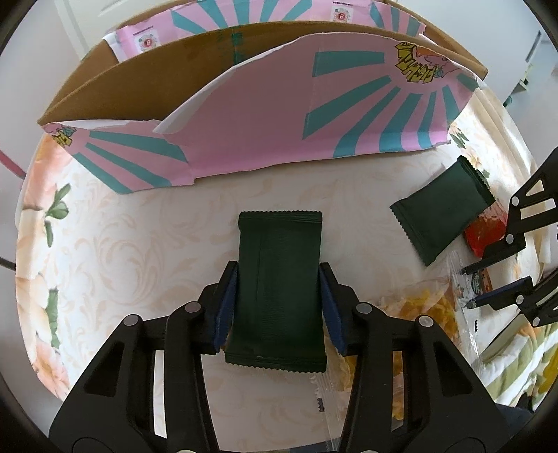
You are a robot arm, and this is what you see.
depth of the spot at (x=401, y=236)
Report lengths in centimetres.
Approximately 13.4 centimetres.
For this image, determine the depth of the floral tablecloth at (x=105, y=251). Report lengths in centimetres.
13.0 centimetres, roughly.
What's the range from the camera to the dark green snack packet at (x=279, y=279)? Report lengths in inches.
About 4.3 inches from the camera.
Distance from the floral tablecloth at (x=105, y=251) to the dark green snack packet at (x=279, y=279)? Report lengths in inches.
My estimate is 5.6 inches.
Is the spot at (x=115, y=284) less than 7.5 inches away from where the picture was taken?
Yes
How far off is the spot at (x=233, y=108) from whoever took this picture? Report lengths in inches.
Its depth is about 3.7 inches.
